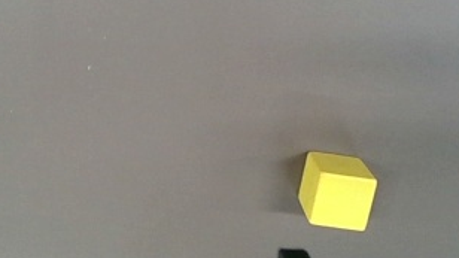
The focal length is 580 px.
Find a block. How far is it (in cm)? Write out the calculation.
Position in the image: (337, 190)
Edges: (300, 185), (375, 198)
Span in pixels = sqrt((375 - 300)**2 + (198 - 185)**2) = 76 px
Physical span ~ 6.4 cm
Depth = focal length * physical span / span in pixels = 580 * 6.4 / 76 = 48.8 cm
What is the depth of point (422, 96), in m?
0.52
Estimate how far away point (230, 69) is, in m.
0.52
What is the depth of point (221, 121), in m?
0.53
